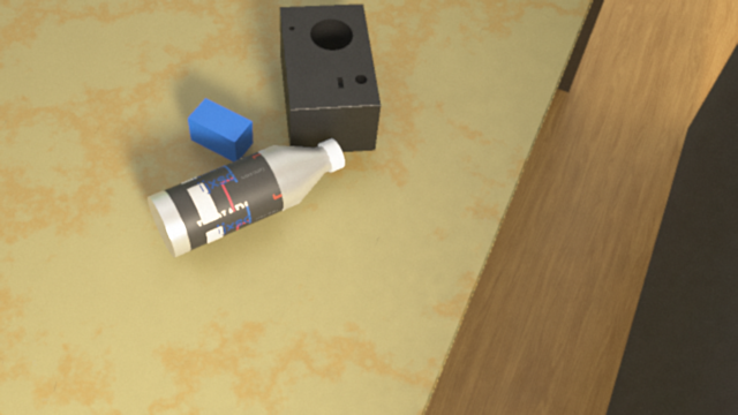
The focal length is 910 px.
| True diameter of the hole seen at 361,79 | 12 mm |
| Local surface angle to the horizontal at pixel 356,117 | 90° |
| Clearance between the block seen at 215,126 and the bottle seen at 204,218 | 24 mm |
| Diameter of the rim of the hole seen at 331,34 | 44 mm |
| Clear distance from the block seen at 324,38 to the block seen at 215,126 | 36 mm |
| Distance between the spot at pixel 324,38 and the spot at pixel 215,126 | 156 mm |
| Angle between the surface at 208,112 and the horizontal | 0° |
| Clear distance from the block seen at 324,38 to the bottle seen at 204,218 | 9 mm |
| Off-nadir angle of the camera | 34° |
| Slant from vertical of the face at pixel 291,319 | 90° |
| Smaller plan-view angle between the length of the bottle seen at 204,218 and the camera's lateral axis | 30° |
